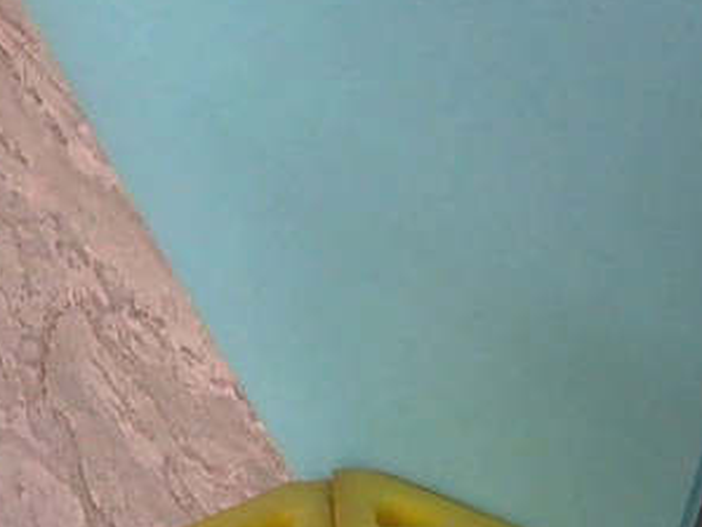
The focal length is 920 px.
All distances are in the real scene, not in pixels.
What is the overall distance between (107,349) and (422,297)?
57 millimetres

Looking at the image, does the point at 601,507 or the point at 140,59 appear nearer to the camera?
the point at 601,507

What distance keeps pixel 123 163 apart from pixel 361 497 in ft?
0.158

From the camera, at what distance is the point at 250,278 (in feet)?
0.320

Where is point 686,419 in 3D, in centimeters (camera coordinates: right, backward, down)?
(2.4, -6.8, 1.1)

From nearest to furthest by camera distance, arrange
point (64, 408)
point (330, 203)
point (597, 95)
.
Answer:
point (597, 95)
point (330, 203)
point (64, 408)

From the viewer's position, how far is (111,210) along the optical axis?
0.368 feet

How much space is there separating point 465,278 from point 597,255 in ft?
0.042

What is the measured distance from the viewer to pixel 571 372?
0.073 meters

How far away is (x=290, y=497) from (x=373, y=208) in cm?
2.8

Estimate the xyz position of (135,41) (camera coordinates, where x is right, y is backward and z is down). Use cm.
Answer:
(-2.4, -9.9, -2.5)

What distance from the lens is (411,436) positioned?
8.8 centimetres

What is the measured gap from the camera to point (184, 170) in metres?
0.100

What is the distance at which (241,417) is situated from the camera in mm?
106

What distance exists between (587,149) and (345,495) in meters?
0.040

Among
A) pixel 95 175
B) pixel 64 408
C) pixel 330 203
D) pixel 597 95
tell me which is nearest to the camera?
pixel 597 95

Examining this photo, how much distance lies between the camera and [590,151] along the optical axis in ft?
0.218

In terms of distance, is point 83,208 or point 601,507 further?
point 83,208

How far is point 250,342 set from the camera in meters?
0.101

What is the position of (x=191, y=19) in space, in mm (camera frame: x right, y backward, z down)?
(-16, -92, -25)

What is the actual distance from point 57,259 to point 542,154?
0.078 metres

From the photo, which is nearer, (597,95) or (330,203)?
(597,95)

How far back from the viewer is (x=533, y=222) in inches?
2.81
